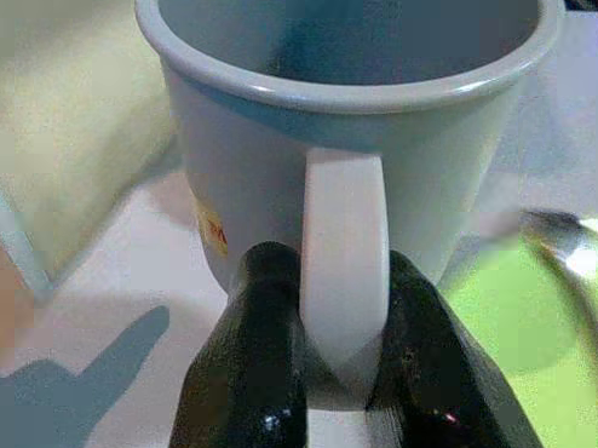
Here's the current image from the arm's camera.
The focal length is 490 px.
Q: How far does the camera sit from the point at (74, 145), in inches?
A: 11.3 in
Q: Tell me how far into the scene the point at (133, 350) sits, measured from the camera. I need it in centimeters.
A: 21.5 cm
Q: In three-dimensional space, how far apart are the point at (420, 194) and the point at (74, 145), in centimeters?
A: 25.1 cm
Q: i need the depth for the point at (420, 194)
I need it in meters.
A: 0.095 m
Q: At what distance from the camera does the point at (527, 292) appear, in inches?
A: 9.2 in
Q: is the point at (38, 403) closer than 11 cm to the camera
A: no
